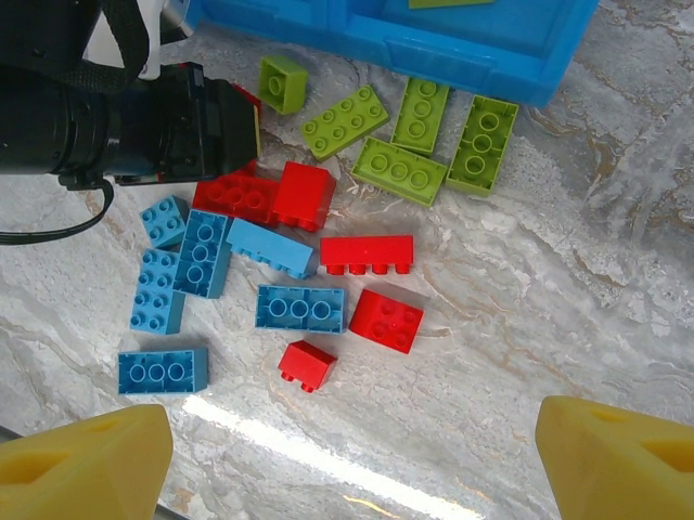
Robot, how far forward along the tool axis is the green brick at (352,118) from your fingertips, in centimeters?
It's 26.4 cm.
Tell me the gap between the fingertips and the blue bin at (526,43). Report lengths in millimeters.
roughly 320 mm
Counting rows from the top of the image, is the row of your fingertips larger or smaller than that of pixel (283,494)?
The row number is smaller for the fingertips.
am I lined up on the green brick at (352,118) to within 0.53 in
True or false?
false
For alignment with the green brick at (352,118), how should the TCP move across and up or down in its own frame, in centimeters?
Move the gripper 0.3 cm right and 3.3 cm up.
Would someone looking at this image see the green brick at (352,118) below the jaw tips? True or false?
False.
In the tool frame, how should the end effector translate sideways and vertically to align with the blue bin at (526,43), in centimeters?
Aligning the claw with the blue bin at (526,43) in gripper coordinates takes 13.2 cm right and 8.5 cm up.
